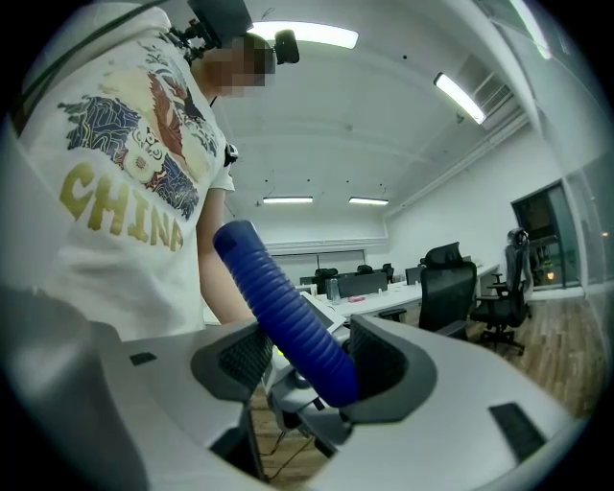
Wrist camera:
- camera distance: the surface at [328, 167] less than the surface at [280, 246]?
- Yes.
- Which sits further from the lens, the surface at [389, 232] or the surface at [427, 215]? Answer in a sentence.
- The surface at [389, 232] is more distant.
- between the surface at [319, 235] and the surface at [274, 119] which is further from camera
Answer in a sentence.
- I'd go with the surface at [319, 235].
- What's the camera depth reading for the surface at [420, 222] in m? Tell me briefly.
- 3.78 metres, roughly.
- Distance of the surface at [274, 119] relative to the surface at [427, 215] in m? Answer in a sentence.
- I'd say 4.54 metres.
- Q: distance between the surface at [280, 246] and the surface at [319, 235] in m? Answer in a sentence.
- The distance is about 1.41 metres.
